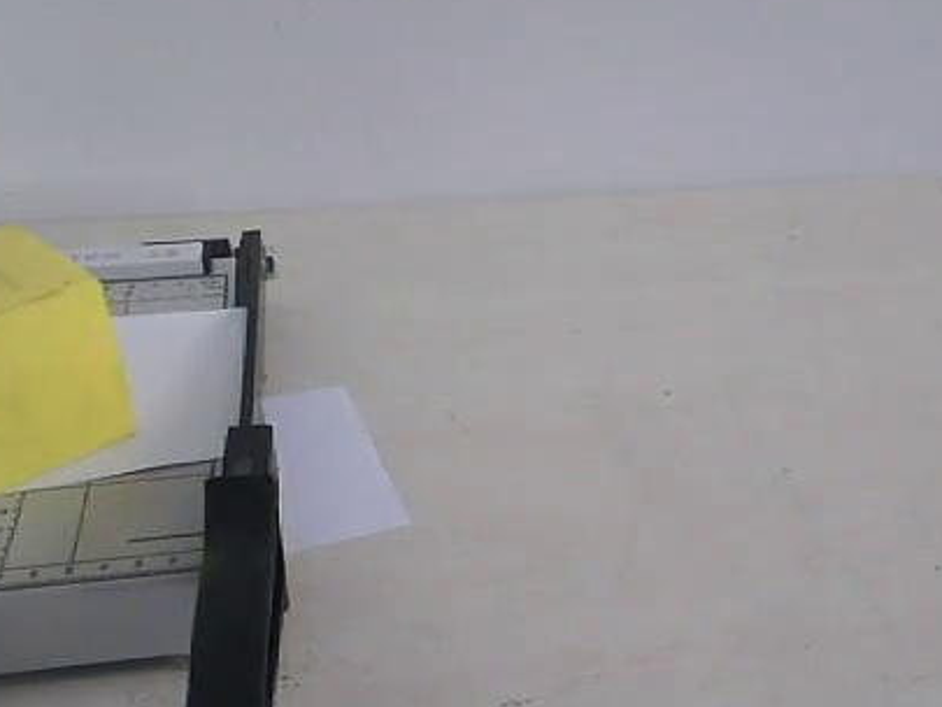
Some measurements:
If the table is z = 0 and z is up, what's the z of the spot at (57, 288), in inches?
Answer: approximately 4 inches
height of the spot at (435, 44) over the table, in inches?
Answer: approximately 4 inches
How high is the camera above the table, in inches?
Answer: approximately 11 inches
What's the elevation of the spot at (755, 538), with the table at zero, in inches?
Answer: approximately 0 inches
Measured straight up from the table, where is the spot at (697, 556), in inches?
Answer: approximately 0 inches
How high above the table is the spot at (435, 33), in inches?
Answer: approximately 4 inches
